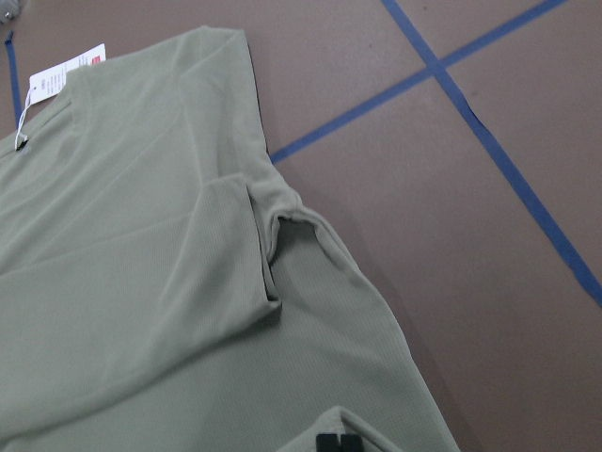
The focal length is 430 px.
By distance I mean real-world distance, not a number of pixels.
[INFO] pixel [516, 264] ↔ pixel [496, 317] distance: 1.5 in
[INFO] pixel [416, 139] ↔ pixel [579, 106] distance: 4.4 in
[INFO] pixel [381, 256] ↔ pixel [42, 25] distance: 20.2 in
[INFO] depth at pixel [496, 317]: 10.9 in
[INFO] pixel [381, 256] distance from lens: 12.3 in
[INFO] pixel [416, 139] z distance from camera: 13.1 in
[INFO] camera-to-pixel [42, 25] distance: 21.1 in
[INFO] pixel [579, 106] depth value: 12.0 in
